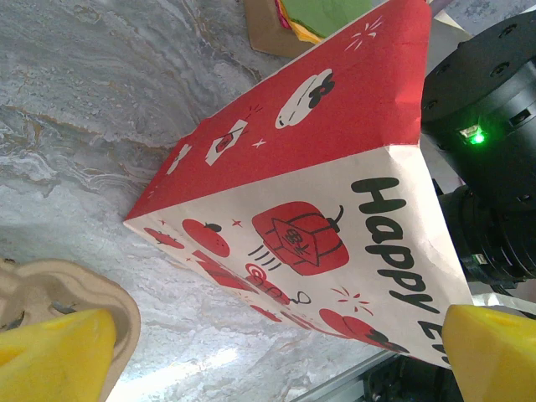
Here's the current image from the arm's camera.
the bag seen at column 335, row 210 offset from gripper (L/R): Right: 0.022 m.
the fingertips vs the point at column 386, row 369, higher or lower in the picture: Higher.
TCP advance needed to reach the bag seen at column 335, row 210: 0.040 m.
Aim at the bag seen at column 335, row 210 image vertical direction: Up.
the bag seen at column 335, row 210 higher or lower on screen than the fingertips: Higher.
